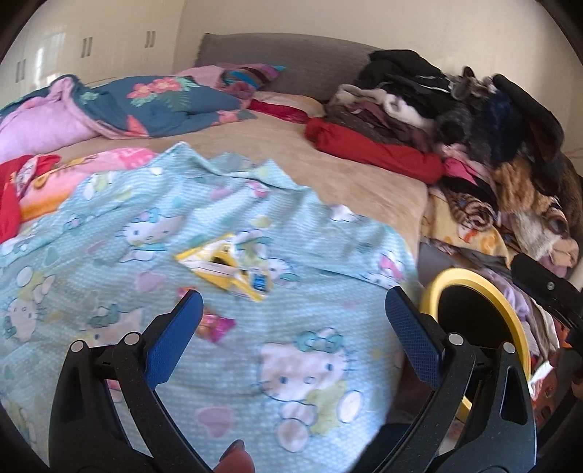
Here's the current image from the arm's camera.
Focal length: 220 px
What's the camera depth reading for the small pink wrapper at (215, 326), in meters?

0.194 m

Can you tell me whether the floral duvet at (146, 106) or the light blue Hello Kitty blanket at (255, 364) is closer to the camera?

the light blue Hello Kitty blanket

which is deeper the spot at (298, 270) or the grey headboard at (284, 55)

the grey headboard at (284, 55)

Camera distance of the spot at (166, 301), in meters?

0.200 m

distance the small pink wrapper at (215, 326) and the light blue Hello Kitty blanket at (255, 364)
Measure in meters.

0.054 m

